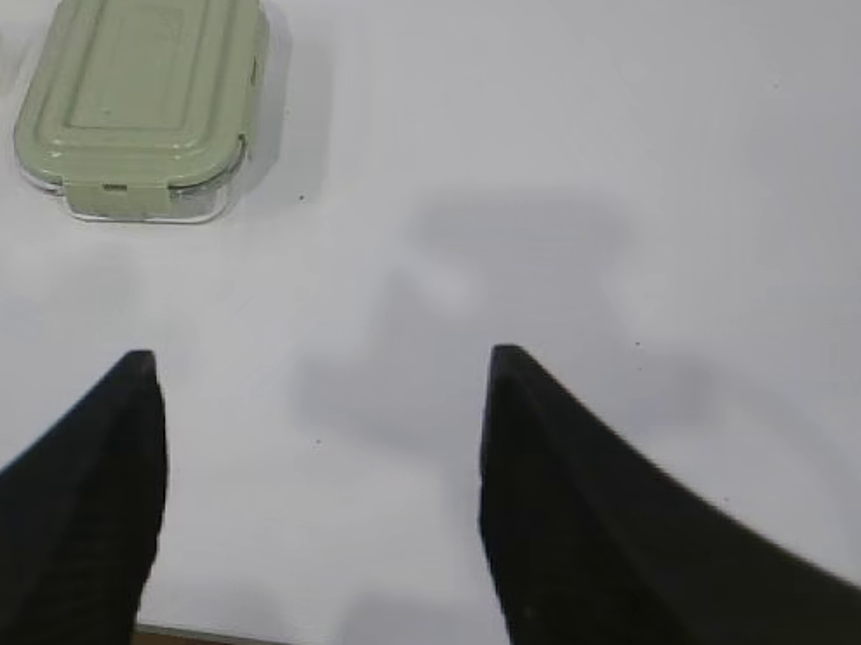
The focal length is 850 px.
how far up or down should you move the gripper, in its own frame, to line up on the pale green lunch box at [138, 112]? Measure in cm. Down 3.7 cm
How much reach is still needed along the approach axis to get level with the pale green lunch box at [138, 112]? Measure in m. 0.269 m
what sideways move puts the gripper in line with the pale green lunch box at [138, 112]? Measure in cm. Left 7.5 cm
